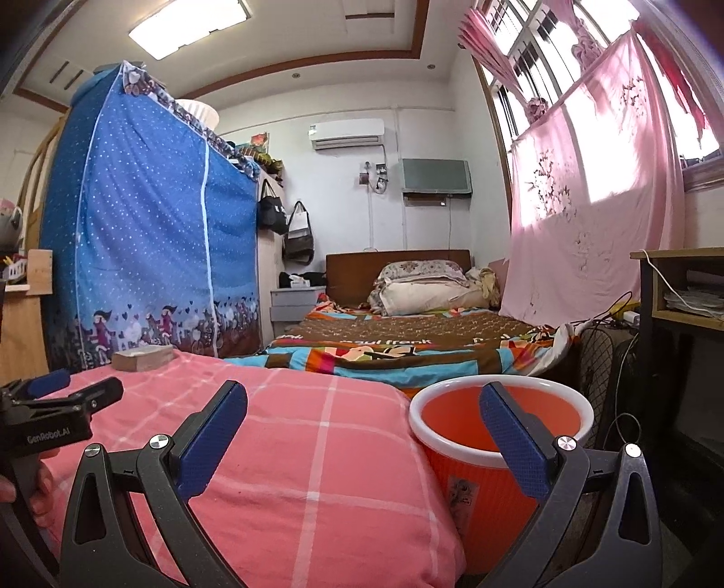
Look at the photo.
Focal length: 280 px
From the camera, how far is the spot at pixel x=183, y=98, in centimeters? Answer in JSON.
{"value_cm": 239.4}

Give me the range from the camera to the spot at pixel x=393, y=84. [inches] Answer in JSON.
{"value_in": 102.8}

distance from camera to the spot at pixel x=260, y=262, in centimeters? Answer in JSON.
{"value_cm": 218.0}

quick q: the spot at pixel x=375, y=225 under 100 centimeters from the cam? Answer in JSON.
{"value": false}

